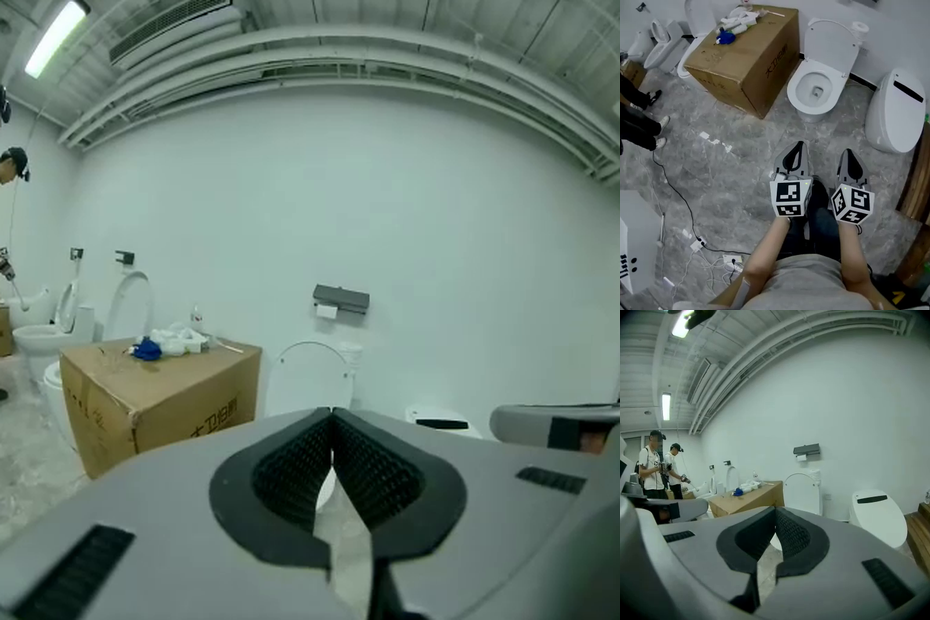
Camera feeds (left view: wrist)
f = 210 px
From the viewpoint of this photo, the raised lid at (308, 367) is 87 cm away.
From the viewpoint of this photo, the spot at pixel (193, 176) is 131 cm away.
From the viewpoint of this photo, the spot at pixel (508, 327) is 92 cm away.
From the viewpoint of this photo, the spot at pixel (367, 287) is 109 cm away.
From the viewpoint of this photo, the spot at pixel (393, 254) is 105 cm away.
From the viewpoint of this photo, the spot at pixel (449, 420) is 85 cm away.
